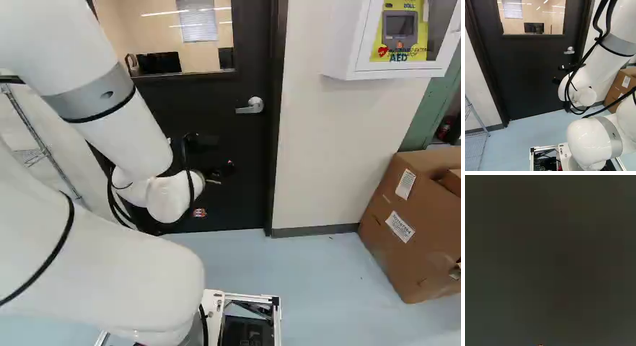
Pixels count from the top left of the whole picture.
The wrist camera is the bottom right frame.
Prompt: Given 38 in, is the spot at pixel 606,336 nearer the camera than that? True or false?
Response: true

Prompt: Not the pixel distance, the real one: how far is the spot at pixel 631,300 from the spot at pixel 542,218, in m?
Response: 0.269

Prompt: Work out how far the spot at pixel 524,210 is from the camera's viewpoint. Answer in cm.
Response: 43.2

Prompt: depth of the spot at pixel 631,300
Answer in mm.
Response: 486

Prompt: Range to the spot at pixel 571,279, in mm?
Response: 487

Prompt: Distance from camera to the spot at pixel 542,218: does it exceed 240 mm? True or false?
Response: true

